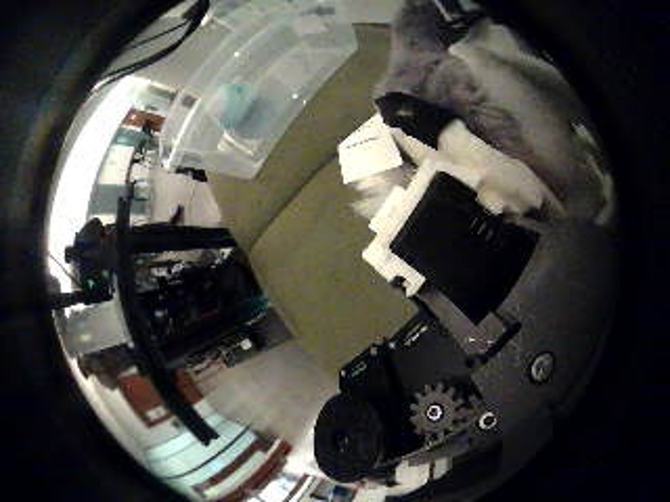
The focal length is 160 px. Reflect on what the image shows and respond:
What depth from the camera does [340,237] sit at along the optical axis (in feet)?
0.80

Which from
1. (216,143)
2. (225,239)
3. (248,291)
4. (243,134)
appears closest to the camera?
(216,143)

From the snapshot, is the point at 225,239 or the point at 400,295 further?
the point at 225,239

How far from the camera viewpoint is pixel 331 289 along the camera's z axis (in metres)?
0.26

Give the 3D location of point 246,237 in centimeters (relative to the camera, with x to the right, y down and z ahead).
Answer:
(-19.9, -2.3, 34.0)

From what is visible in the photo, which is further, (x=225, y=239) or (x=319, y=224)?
(x=225, y=239)

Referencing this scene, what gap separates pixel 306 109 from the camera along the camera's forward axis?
251mm

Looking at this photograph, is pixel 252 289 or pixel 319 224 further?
pixel 252 289

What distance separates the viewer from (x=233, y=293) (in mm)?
512

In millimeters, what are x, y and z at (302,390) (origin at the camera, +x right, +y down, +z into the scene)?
(-205, 993, 846)

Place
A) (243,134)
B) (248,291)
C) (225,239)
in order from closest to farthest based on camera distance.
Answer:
1. (243,134)
2. (225,239)
3. (248,291)

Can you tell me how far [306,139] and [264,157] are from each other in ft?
0.31

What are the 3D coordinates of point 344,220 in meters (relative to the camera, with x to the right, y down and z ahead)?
(0.019, -0.041, 0.241)

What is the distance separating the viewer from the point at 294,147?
0.877 ft

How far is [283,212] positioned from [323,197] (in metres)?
0.09

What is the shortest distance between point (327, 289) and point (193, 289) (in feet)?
1.90

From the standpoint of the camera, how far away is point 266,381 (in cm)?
85.6

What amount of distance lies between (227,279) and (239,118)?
53.4cm

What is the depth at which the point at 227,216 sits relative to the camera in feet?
1.18

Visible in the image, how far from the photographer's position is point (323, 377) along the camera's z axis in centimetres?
78.6

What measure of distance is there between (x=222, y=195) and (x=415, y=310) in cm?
50.2

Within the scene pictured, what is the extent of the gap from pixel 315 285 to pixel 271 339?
0.38 metres

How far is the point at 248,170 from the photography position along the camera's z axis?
0.27m
